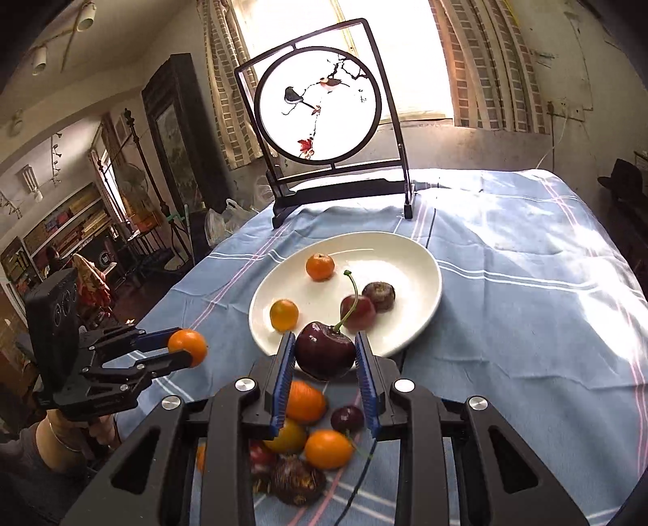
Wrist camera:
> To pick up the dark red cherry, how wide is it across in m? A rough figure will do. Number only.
0.03
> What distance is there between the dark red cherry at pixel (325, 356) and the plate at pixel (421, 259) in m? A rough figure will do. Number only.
0.26
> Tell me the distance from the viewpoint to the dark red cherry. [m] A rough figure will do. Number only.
0.11
